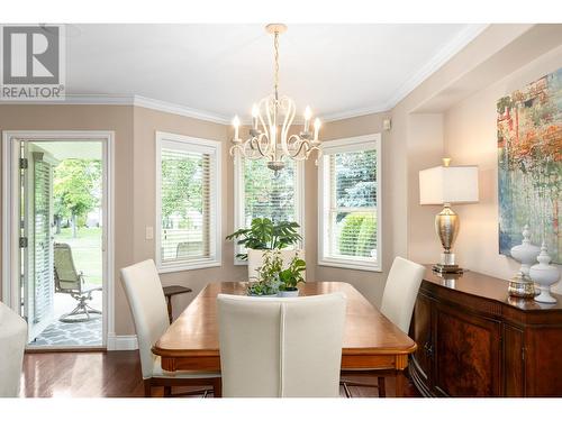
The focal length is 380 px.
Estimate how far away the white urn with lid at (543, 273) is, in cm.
182.8
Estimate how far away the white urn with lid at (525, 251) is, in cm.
196.7
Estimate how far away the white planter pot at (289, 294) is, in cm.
226.2
